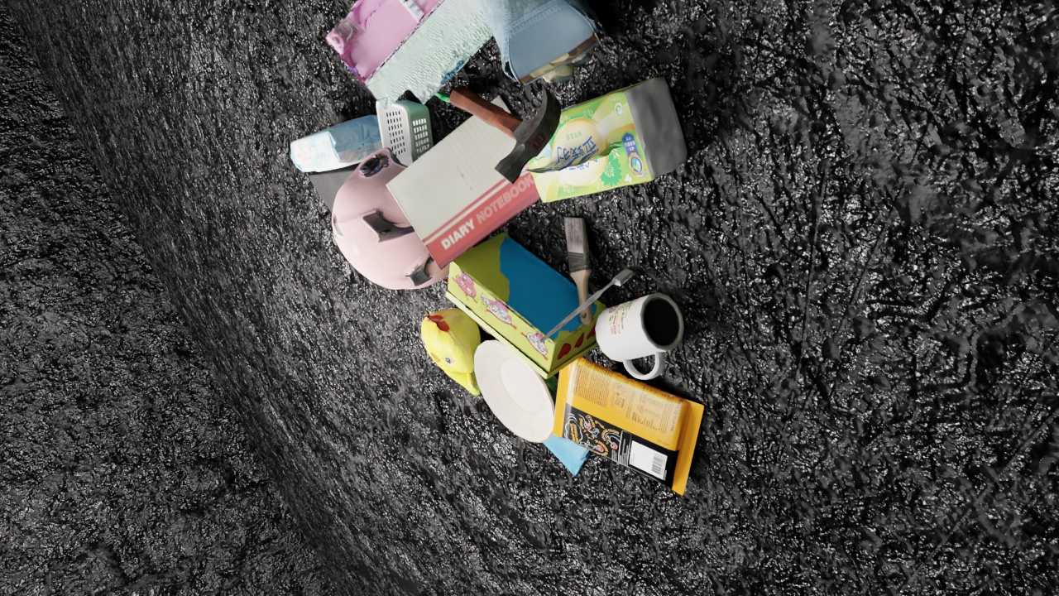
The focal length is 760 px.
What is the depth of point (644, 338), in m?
0.950
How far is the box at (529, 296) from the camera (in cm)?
110.8
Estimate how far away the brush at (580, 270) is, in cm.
103.5
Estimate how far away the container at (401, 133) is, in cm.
120.8
